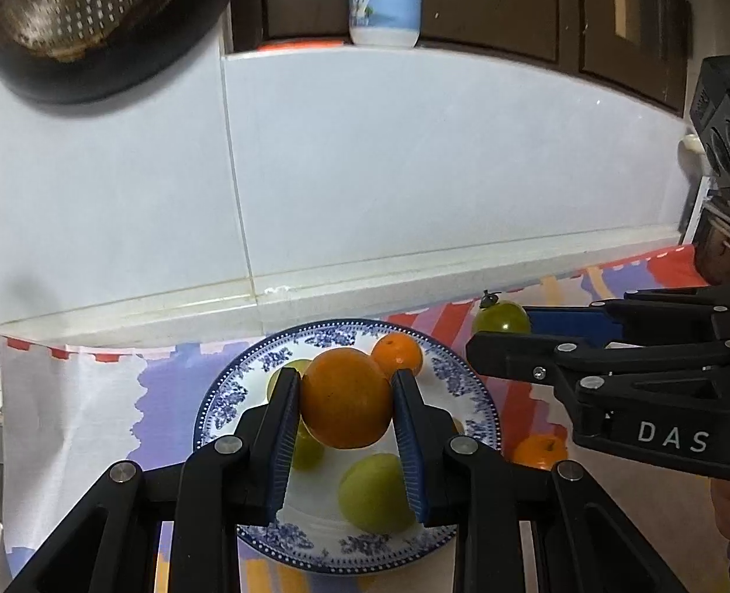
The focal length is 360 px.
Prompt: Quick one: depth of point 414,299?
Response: about 35 cm

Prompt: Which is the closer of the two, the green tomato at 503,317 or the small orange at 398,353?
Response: the green tomato

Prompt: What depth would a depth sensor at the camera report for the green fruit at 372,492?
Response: about 17 cm

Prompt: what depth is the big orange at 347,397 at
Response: about 11 cm

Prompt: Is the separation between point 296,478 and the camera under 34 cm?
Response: yes

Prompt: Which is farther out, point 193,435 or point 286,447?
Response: point 193,435

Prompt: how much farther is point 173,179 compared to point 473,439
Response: about 15 cm

